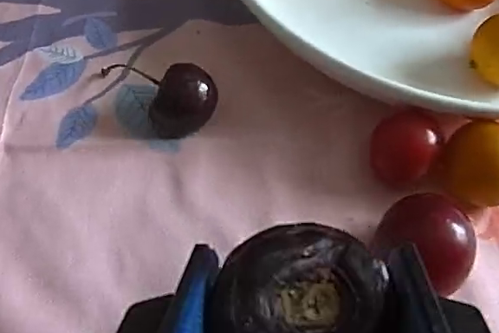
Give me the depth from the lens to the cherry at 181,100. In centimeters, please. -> 22 centimeters
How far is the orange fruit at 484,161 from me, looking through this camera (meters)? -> 0.20 meters
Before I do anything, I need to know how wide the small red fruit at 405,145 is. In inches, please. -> 1 inch
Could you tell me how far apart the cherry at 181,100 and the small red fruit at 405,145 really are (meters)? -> 0.09 meters
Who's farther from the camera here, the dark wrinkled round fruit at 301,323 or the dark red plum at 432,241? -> the dark red plum
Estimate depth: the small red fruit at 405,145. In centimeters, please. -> 21 centimeters
